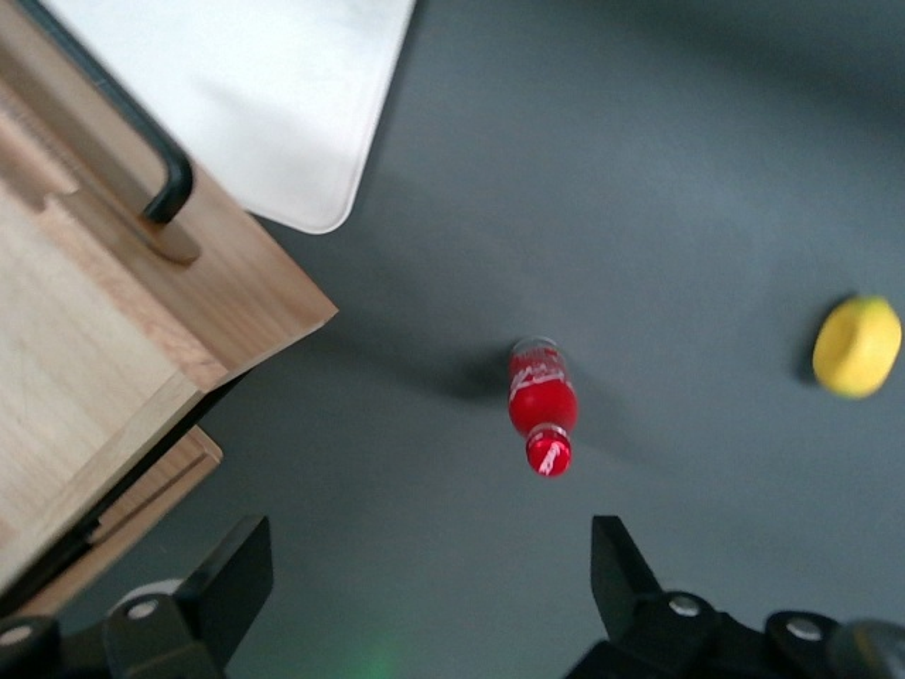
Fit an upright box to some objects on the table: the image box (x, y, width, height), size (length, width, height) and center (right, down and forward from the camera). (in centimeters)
red soda bottle: [509, 337, 69, 140], [4.7, 4.2, 18.8], [6.8, 3.7, 42.2] cm

